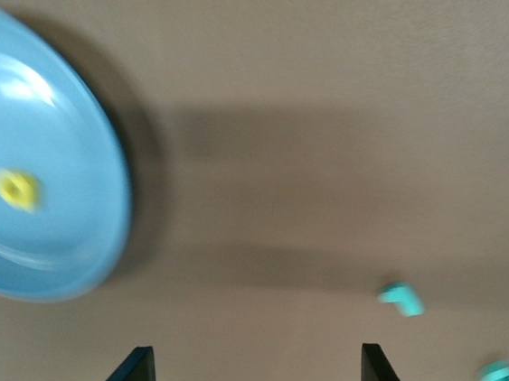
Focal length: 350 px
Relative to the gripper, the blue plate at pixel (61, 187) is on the left.
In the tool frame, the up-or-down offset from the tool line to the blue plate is 78 mm up.
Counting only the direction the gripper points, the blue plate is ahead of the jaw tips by 92 mm.
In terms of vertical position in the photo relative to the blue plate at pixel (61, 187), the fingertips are further down.
